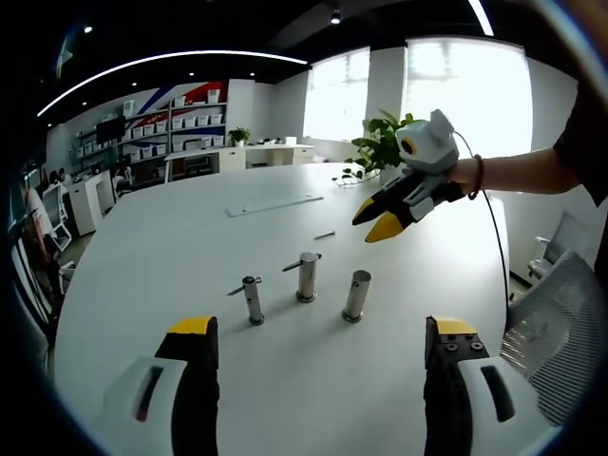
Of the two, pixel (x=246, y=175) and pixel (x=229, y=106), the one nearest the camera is pixel (x=246, y=175).
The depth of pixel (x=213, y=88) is 149in.
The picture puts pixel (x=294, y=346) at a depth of 7in.
